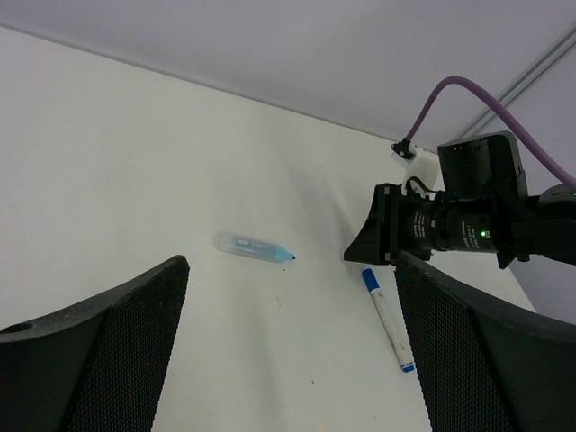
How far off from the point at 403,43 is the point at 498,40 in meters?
0.215

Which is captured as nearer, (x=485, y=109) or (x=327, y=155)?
(x=327, y=155)

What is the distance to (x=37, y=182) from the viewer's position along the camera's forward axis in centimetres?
36.5

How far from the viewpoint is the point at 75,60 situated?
1.635 ft

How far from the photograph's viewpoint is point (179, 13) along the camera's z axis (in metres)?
0.542

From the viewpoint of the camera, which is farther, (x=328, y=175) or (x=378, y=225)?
(x=328, y=175)

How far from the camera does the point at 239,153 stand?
21.62 inches

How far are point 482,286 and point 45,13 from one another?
84.0 centimetres

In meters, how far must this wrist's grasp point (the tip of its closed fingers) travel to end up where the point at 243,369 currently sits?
0.250

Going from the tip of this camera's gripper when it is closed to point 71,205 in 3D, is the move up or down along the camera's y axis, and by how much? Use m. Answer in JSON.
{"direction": "up", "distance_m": 0.031}

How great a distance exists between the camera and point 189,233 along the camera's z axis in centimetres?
41.7

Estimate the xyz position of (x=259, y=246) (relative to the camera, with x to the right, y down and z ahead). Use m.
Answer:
(-0.042, 0.036, 0.443)

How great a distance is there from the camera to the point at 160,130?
496 mm

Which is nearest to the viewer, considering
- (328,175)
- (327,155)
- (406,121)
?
(328,175)

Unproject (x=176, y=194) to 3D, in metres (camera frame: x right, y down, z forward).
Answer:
(-0.146, -0.028, 0.443)

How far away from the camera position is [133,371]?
0.099 metres

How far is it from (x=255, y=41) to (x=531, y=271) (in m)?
0.747

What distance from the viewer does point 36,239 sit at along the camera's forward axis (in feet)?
1.088

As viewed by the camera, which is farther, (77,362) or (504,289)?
(504,289)

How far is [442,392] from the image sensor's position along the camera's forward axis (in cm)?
10.2

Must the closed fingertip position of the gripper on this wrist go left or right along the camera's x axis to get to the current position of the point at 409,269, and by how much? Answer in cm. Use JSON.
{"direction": "right", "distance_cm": 4.5}

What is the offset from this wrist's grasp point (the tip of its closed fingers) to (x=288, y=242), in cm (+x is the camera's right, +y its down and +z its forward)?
(-0.5, 1.6, 33.6)

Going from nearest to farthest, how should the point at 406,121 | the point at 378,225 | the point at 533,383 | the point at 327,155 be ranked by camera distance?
the point at 533,383 < the point at 378,225 < the point at 327,155 < the point at 406,121

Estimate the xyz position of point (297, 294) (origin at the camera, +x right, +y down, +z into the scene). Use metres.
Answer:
(0.005, 0.097, 0.441)

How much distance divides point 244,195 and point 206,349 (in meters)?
0.222

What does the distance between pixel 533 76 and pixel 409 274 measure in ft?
2.969
